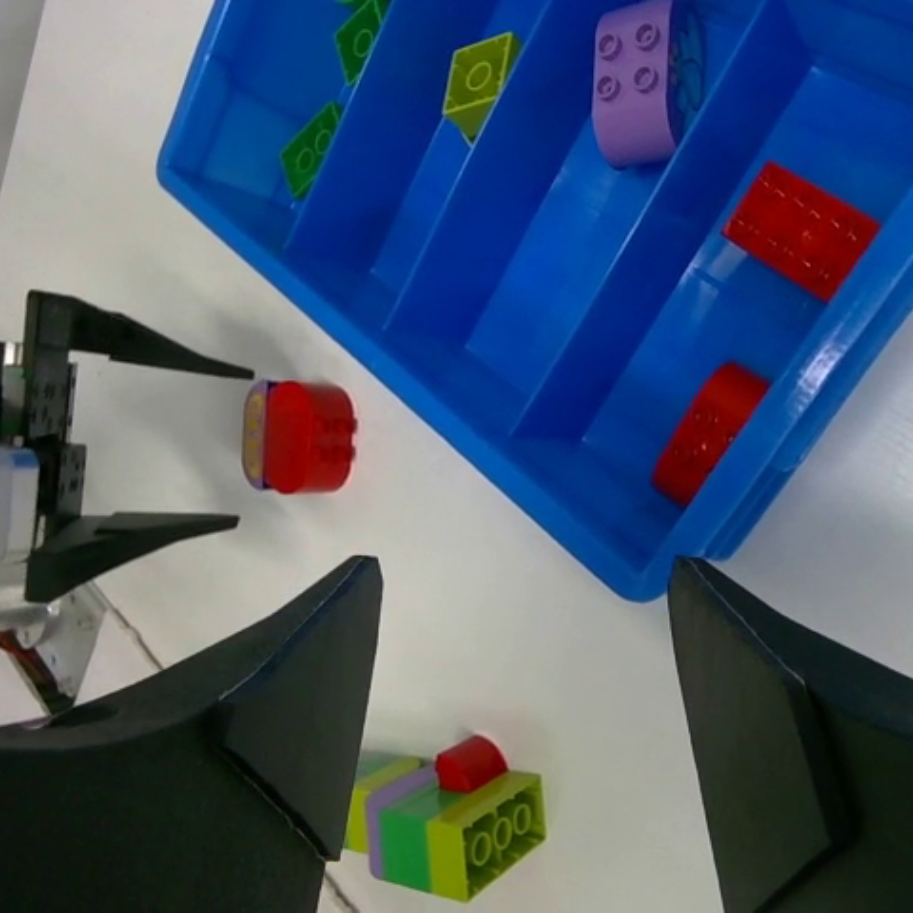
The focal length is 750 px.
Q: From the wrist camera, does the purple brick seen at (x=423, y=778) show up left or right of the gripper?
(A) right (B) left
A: B
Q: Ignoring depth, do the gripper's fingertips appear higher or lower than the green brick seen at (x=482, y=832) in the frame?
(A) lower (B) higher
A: B
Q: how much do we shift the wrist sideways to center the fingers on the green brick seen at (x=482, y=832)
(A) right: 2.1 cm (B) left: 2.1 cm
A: B
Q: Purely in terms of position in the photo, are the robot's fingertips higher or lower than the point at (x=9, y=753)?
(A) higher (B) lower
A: A
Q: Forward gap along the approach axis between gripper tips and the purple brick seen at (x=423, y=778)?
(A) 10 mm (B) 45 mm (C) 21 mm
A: B
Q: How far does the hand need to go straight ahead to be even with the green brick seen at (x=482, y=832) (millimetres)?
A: 11 mm
